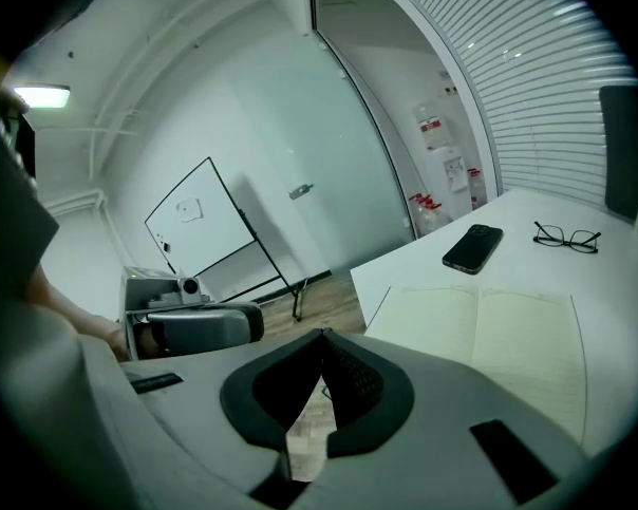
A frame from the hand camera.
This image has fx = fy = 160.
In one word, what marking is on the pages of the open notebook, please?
Lines
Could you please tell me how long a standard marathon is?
About 42.2 kilometres
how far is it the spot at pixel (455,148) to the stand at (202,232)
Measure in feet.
8.5
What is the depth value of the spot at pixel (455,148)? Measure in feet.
3.4
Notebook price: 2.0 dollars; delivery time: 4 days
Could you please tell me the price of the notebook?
2.0 dollars
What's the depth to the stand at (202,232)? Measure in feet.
4.5
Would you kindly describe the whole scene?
This looks like an office room with white walls, a whiteboard on a stand and a frosted glass door. A white table on the right holds an open notebook, a dark phone and a pair of glasses. Beyond the doorway there is a water dispenser with several large bottles, and a gripper fills the foreground.
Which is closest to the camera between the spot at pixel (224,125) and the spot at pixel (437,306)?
spot at pixel (437,306)
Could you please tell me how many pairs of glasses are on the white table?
One pair
